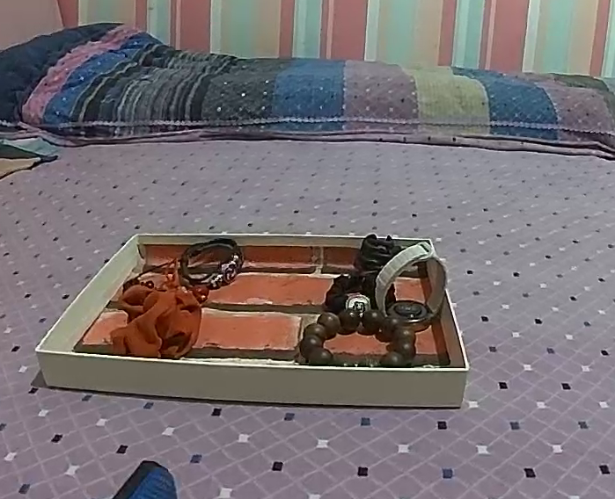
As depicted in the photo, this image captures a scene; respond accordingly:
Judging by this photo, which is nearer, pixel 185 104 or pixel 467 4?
pixel 185 104

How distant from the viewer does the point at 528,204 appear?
78.7cm

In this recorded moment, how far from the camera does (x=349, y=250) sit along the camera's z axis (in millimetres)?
588

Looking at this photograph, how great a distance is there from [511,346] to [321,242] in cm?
23.5

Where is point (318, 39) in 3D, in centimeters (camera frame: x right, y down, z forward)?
(1.7, -71.7, 175.7)

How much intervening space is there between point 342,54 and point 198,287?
1.44 meters

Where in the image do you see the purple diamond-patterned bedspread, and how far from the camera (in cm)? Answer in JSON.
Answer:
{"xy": [569, 246], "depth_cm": 64.6}

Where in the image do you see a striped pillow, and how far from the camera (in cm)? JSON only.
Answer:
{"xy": [357, 98], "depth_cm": 119.4}

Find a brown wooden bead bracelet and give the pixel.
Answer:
(362,338)

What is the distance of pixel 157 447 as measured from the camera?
33.5cm

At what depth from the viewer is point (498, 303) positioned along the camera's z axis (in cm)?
51.3

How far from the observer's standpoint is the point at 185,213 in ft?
2.52

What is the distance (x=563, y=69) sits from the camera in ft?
5.45

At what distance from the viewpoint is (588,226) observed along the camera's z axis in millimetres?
715

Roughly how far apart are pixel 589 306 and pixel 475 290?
0.401 feet

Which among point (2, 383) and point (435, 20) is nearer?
point (2, 383)

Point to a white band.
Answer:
(407,274)

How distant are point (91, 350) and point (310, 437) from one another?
220 millimetres

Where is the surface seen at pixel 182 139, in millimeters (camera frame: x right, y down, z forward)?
(-291, -256, 1217)

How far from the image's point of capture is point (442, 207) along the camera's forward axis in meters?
0.76

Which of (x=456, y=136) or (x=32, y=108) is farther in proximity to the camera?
(x=32, y=108)
